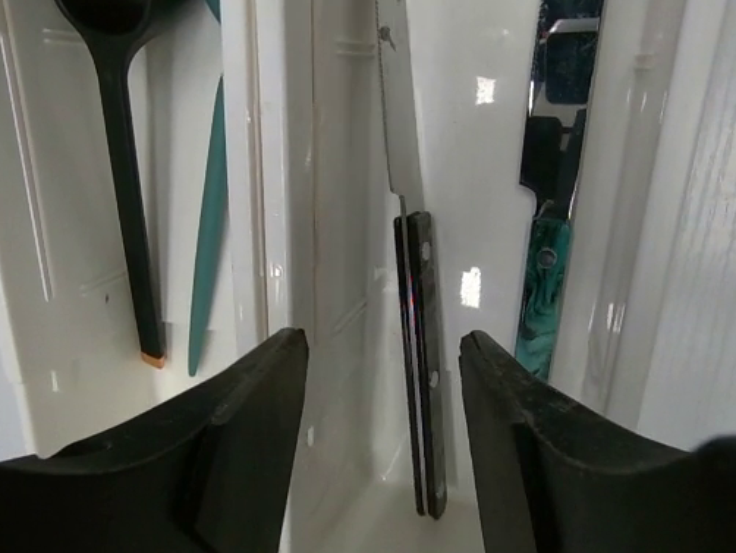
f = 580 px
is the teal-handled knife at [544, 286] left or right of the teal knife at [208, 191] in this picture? right
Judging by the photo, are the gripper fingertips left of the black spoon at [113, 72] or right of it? right
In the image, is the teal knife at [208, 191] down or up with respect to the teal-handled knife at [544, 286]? up
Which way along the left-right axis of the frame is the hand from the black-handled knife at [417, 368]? left
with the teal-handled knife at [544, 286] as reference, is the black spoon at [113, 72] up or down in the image up
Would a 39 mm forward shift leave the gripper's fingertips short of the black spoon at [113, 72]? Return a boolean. true
